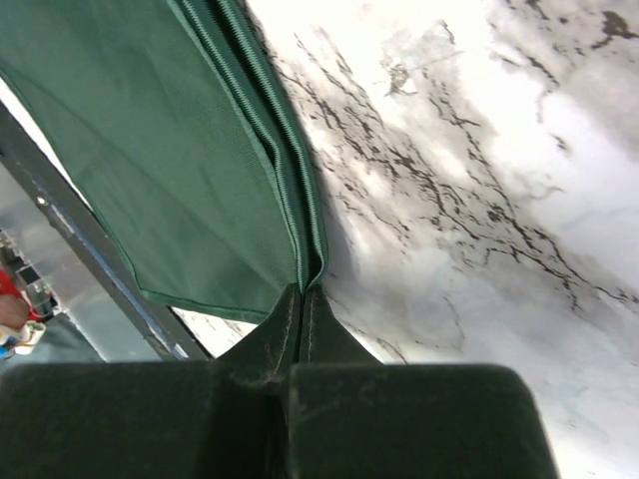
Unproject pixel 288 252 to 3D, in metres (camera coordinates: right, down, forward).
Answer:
(-0.014, 0.005, 0.156)

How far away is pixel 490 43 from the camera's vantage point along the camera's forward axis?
0.259ft

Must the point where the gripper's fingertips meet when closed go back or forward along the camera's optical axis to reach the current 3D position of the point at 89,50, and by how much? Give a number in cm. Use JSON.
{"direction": "forward", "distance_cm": 2.7}

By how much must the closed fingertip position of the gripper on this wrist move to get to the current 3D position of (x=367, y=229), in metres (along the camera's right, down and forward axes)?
(0.021, -0.024, -0.020)

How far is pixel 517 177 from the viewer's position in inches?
3.54

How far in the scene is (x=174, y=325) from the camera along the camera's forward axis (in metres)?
0.340

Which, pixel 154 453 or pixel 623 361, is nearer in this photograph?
pixel 154 453

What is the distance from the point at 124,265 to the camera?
343mm

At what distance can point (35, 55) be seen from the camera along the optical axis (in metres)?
0.212

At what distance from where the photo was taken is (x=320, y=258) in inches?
5.54

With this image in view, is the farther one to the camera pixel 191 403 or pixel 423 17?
pixel 423 17

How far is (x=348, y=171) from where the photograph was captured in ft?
0.397

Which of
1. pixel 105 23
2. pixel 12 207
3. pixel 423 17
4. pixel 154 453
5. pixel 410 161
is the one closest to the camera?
pixel 154 453

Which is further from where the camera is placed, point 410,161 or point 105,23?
point 105,23

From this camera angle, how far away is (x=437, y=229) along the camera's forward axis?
0.365 ft

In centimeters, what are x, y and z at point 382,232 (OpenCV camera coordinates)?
(1.9, -0.3, 12.5)

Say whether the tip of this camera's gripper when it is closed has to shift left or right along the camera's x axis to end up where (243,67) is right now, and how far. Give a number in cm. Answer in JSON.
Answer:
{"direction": "left", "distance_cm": 1.9}

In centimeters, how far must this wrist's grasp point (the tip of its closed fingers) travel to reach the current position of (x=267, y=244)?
2.8

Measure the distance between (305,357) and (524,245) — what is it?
2.40 inches

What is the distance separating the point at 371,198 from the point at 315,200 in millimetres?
21

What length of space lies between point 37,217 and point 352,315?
464 millimetres

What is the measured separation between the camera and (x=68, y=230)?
15.21 inches

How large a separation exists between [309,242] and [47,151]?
0.284 metres

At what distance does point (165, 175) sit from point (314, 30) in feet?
0.382

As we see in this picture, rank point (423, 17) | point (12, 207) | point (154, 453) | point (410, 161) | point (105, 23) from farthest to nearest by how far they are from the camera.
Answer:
point (12, 207) > point (105, 23) > point (410, 161) > point (423, 17) > point (154, 453)

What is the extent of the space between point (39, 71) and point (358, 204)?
0.213m

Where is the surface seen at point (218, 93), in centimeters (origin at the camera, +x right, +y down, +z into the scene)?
(-3.6, -5.1, 13.5)
